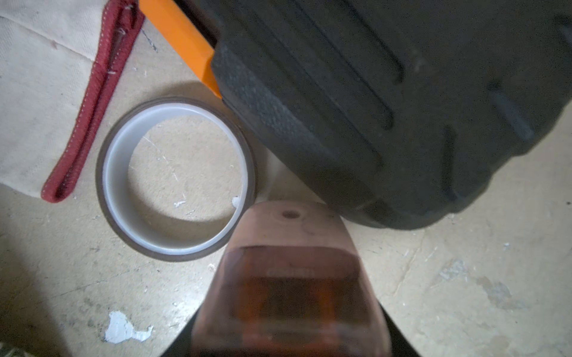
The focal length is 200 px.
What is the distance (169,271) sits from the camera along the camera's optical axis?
134 mm

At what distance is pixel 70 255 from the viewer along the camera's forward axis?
13.1 cm

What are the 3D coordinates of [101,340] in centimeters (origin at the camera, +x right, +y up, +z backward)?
(-12.4, -10.1, -13.4)

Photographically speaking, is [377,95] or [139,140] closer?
[377,95]

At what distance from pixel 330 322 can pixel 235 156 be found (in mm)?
100

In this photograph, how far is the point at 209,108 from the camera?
0.116 metres

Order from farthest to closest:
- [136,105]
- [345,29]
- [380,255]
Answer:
[380,255]
[136,105]
[345,29]

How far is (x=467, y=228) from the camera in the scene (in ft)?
0.461

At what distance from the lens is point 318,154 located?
69mm

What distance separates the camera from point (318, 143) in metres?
0.068

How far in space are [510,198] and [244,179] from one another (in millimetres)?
184

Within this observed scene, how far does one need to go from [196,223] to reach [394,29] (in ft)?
0.444

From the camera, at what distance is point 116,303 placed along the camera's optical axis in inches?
5.24

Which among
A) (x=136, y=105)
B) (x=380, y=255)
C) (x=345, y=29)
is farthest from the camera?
(x=380, y=255)

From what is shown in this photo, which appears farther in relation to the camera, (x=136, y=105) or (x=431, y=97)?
(x=136, y=105)

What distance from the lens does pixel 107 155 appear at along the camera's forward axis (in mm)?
116

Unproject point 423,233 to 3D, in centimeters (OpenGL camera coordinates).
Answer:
(9.5, -3.6, -13.9)

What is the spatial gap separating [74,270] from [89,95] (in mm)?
106

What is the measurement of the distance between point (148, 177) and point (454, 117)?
0.515 ft

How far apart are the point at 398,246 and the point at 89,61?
0.224 m

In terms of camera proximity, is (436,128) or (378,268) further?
(378,268)

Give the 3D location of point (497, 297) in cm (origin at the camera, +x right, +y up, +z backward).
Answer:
(15.0, -7.9, -14.3)

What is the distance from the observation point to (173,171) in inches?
5.06
